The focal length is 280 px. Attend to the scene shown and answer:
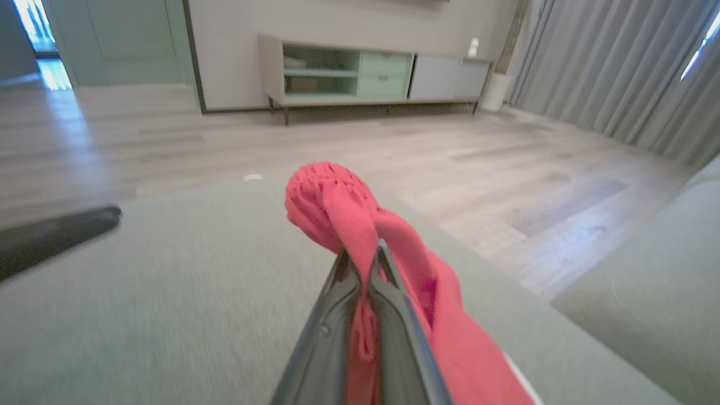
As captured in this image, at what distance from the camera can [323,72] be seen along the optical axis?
6.071 feet

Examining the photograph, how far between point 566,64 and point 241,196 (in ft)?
12.303

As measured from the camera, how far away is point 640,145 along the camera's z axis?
2.482 meters

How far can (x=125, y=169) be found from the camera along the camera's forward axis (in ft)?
3.902

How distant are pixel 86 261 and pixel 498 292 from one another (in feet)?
1.432

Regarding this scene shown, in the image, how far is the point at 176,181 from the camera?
115.0cm

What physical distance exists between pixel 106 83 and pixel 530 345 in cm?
329.6

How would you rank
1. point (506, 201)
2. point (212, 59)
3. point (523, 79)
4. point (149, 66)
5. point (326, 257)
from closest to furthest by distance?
point (326, 257), point (506, 201), point (212, 59), point (149, 66), point (523, 79)

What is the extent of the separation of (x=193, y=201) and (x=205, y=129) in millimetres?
1562

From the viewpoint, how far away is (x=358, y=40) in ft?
6.916

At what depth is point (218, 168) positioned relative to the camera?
1.277 metres

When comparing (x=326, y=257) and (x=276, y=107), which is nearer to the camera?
(x=326, y=257)

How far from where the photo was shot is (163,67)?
7.764ft

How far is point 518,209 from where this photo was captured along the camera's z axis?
123.9cm

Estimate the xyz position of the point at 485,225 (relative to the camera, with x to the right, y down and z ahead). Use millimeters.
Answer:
(496, 1, 1102)

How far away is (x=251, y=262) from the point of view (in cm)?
28.6

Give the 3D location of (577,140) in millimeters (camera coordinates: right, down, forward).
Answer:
(1904, -743, 2374)

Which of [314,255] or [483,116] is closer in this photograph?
[314,255]

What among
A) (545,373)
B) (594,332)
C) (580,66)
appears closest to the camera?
(545,373)

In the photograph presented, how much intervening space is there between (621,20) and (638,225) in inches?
97.00

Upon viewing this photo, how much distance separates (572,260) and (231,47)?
2163 millimetres

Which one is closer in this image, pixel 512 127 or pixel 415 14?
pixel 415 14

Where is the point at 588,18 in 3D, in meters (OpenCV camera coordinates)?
(2.223, -2.025, 2.557)
